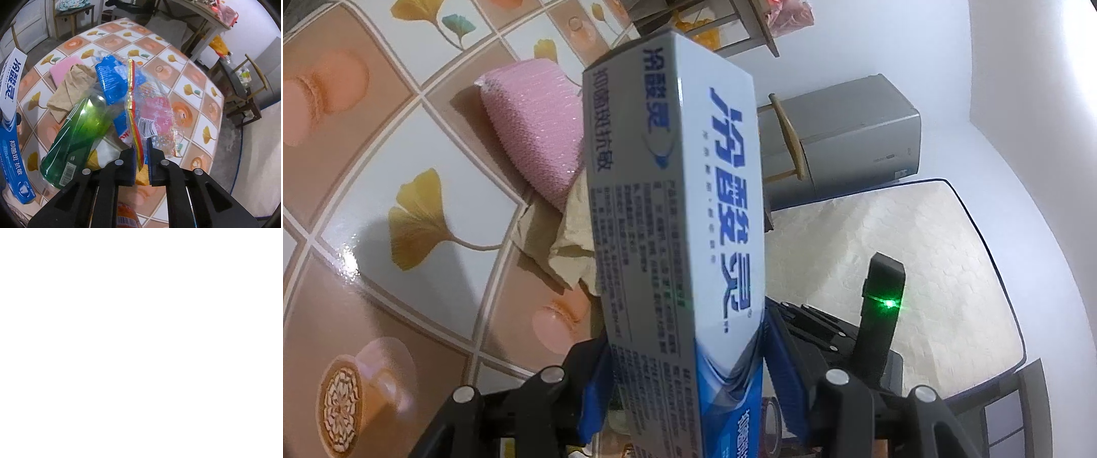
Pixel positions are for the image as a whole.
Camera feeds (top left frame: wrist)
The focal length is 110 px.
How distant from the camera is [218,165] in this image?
0.757m

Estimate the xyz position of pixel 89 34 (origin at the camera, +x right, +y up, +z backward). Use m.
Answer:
(-0.193, 0.291, -0.270)

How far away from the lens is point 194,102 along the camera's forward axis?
0.887 ft

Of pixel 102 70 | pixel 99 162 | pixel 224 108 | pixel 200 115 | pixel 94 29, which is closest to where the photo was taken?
pixel 102 70

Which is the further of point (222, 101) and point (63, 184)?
point (222, 101)

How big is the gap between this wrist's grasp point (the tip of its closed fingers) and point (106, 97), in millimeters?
76

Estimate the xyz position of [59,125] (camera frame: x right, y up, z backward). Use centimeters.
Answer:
(-15.4, -1.9, -15.6)

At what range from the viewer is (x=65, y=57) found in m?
0.210

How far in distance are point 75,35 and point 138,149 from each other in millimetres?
424

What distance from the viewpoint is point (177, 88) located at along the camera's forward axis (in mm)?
273

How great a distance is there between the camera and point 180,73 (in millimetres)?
304

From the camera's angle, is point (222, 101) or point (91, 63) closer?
point (91, 63)

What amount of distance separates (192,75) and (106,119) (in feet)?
1.026

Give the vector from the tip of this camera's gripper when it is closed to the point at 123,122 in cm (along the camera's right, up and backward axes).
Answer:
(-2.8, 2.8, -1.5)

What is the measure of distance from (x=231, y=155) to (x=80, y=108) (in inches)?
54.60

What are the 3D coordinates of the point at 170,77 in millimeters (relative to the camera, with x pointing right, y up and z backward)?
(76, 107, -282)

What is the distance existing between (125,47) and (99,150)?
295 millimetres

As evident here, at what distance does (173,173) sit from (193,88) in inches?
11.43

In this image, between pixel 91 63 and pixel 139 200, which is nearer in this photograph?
pixel 139 200

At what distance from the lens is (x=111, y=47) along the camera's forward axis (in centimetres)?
27.0

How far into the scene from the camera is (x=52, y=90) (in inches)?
6.75

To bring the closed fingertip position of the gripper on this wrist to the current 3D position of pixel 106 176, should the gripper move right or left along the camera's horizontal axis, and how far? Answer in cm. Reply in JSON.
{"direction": "left", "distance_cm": 2.5}

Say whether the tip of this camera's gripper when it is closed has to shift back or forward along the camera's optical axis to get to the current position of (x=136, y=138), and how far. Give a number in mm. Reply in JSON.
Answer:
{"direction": "back", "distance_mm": 24}

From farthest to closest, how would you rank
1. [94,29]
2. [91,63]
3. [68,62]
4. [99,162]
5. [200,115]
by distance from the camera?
[94,29]
[200,115]
[91,63]
[68,62]
[99,162]

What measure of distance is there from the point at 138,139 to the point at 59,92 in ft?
0.533

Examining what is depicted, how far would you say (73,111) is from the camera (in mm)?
126
